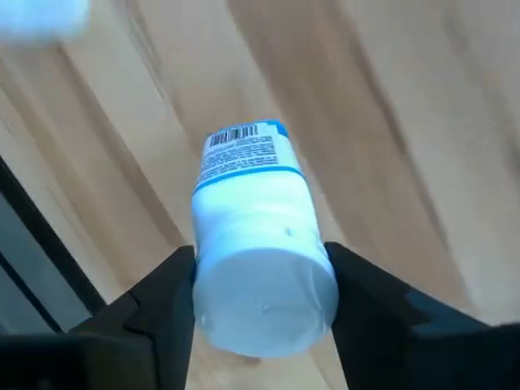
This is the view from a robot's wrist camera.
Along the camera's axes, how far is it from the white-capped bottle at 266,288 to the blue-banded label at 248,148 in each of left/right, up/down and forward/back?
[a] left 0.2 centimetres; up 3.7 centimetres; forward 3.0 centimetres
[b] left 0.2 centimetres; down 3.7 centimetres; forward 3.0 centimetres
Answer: [a] left 0.2 centimetres; up 3.7 centimetres; forward 3.0 centimetres
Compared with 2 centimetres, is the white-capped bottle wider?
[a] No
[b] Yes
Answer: [b] Yes
